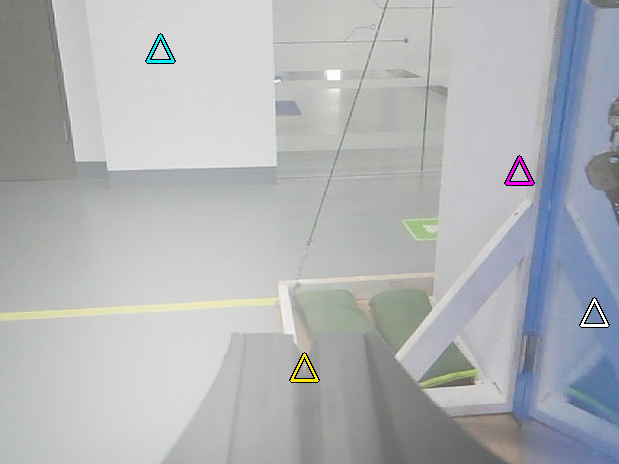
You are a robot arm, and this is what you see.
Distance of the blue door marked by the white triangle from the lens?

0.89 m

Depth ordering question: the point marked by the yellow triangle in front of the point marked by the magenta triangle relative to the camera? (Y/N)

Y

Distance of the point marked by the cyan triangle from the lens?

3.21 m

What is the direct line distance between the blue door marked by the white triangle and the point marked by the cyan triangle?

2.86 m

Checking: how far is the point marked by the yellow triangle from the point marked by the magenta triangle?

1.37 m

